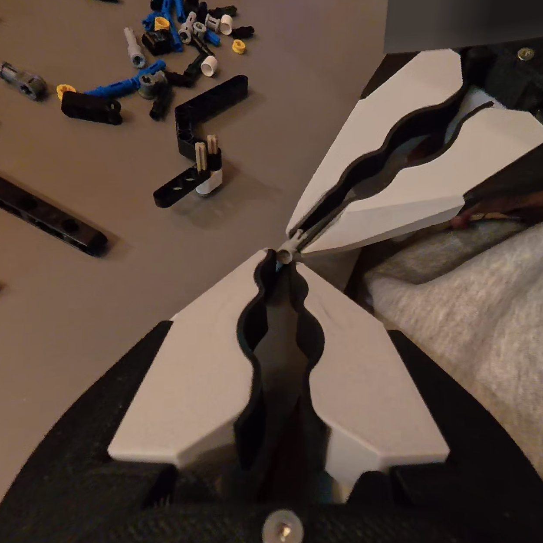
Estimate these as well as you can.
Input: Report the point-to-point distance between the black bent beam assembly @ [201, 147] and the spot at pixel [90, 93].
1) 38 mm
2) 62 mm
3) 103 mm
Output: 2)
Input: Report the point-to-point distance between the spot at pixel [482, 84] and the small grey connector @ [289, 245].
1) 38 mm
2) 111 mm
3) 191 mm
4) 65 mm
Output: 2)
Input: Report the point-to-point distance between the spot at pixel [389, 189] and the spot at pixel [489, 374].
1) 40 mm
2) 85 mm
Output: 2)
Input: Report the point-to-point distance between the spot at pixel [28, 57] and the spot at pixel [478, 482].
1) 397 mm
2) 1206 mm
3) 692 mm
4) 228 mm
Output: 4)
